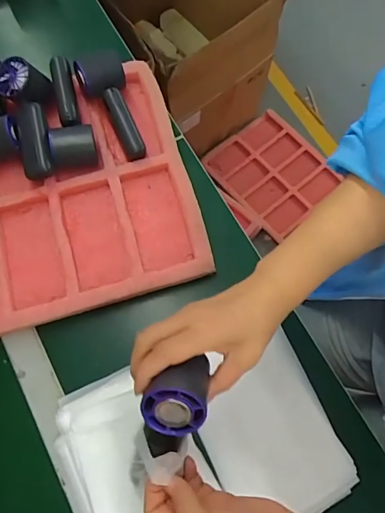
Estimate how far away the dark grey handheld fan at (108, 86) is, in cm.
55.0
